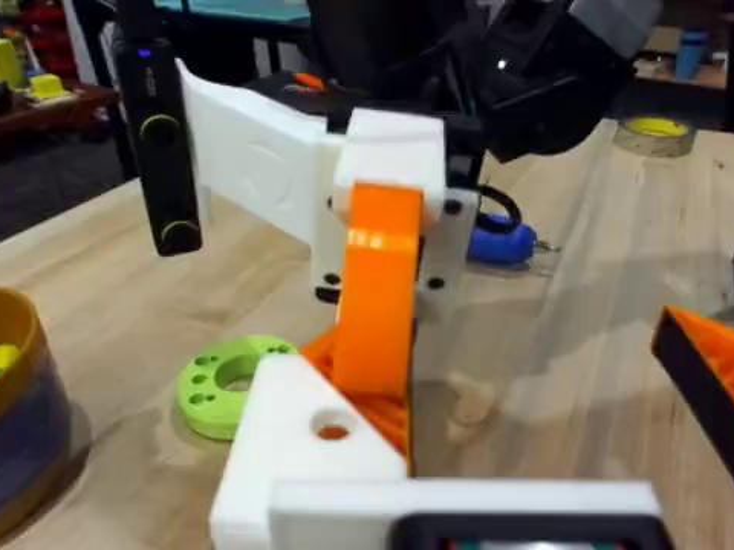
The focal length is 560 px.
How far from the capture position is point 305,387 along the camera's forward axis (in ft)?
0.540

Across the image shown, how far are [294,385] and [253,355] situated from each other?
0.252m

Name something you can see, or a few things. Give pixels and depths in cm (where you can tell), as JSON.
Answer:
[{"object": "lime-green ring", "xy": [228, 376]}, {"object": "holder", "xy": [202, 396], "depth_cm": 37.4}]

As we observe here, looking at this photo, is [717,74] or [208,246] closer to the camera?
[208,246]

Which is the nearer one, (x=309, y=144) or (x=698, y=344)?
(x=698, y=344)

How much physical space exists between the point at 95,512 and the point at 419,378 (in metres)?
0.218

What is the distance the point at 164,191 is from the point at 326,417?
0.596 feet

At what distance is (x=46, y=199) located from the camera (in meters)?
2.860

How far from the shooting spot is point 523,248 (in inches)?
19.70

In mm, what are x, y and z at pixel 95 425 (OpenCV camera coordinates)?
(-181, 101, 384)

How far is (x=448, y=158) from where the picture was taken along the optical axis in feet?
0.715

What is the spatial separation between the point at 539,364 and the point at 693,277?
20.5 cm

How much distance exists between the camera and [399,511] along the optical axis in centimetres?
11.6

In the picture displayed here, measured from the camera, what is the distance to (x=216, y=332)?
1.519 feet

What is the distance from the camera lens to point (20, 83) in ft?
4.965

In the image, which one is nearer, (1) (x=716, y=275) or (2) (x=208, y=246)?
(1) (x=716, y=275)

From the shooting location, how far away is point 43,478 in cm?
32.3

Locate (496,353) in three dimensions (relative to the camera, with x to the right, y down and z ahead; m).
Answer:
(0.100, 0.061, 0.424)
